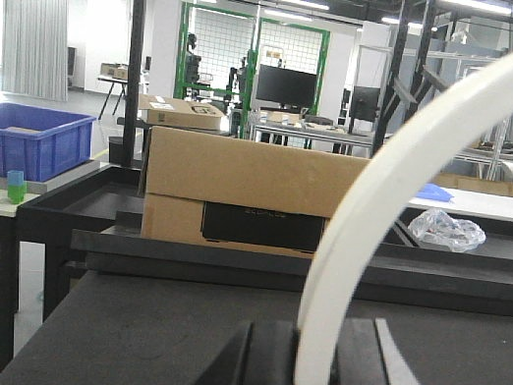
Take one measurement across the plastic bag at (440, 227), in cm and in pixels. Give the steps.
Actual size ≈ 25.0 cm
Edges: (414, 219), (483, 242)
Size in the image = √((483 - 414)² + (242 - 219)²) = 73 px
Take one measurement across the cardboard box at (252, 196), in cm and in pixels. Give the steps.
Actual size ≈ 21.1 cm
Edges: (245, 250), (260, 144)
Size in the image = √((260 - 245)² + (250 - 144)²) = 107 px
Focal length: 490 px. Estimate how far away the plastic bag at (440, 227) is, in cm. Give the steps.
Distance from the camera = focal length · actual size / size in the image = 490 · 25.0 / 73 = 167.8 cm
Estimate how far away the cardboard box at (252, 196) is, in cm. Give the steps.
Distance from the camera = focal length · actual size / size in the image = 490 · 21.1 / 107 = 96.6 cm
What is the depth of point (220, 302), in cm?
89.7
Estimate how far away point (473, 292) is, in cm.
101.5
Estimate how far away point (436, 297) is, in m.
1.016
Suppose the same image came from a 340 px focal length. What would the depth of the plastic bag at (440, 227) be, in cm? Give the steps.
Distance from the camera = focal length · actual size / size in the image = 340 · 25.0 / 73 = 116.4 cm
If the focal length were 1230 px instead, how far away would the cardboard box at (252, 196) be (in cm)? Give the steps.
Distance from the camera = focal length · actual size / size in the image = 1230 · 21.1 / 107 = 242.6 cm
